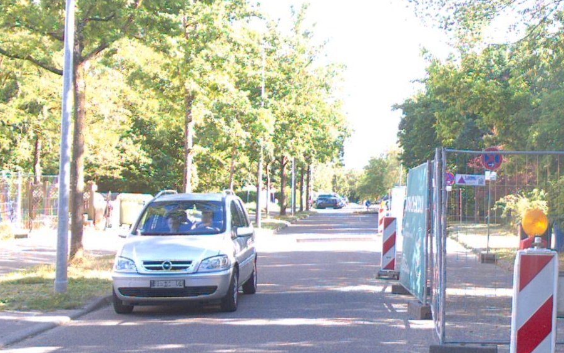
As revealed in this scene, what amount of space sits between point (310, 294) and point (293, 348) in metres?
5.96

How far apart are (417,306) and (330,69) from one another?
2547 inches

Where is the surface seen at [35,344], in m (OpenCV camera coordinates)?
(-2.67, 1.75, 11.43)

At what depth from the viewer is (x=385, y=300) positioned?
1541 cm

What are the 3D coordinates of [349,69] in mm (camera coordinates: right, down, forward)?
(5299, -7951, 79123)

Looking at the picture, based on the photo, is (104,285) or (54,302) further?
(104,285)

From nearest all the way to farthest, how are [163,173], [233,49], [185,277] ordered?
[185,277] < [233,49] < [163,173]

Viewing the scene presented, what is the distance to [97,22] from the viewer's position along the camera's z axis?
74.4 ft

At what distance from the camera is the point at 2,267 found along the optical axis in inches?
842

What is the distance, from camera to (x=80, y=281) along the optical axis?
1778 centimetres

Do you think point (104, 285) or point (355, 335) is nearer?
point (355, 335)

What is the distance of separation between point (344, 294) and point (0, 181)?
96.8 feet

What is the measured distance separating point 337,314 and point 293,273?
321 inches

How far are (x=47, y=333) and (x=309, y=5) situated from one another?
224ft

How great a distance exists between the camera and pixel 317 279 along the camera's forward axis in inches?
775

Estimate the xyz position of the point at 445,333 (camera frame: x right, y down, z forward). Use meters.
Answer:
(1.90, 1.74, 11.64)

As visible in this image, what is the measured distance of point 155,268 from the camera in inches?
555

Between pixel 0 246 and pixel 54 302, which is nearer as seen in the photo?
pixel 54 302

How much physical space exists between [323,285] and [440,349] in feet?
27.9

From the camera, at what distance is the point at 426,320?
13.0 m

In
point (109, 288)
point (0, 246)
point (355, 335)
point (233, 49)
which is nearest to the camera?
point (355, 335)

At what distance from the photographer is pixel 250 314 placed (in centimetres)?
1391

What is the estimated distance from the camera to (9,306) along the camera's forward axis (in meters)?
14.5
